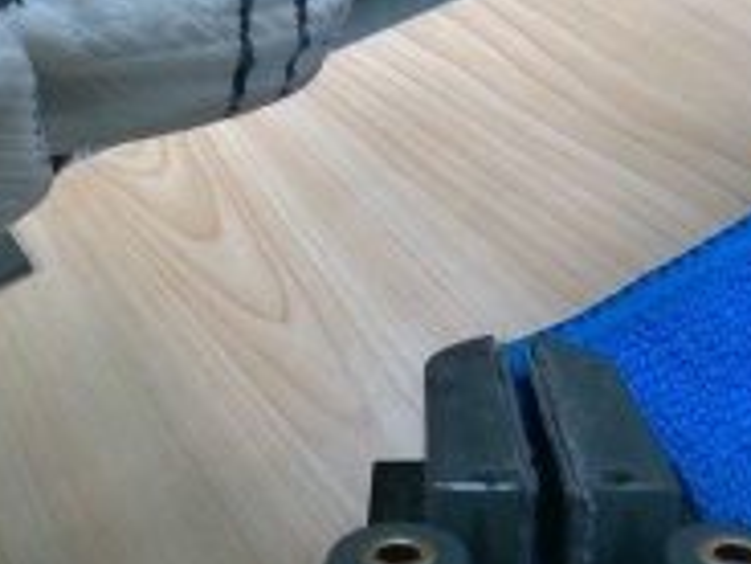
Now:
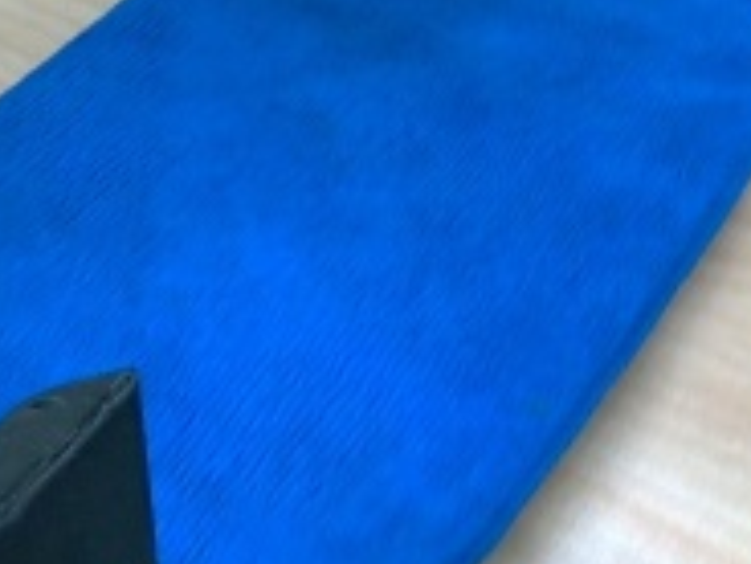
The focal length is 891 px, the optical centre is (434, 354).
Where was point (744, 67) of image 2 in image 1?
out of view
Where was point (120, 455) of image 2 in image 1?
on the gripper
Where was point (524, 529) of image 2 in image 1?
out of view
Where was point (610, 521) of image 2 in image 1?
out of view
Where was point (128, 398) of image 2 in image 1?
on the gripper
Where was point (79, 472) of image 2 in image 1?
on the gripper
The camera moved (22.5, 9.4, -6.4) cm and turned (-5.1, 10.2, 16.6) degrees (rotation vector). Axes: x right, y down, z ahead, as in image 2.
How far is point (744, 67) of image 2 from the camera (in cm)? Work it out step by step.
In image 1: out of view, so can't triangulate
Estimated depth ≈ 19.3 cm
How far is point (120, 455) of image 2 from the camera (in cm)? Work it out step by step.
In image 1: it moves with the camera, so can't triangulate
Estimated depth ≈ 8.9 cm
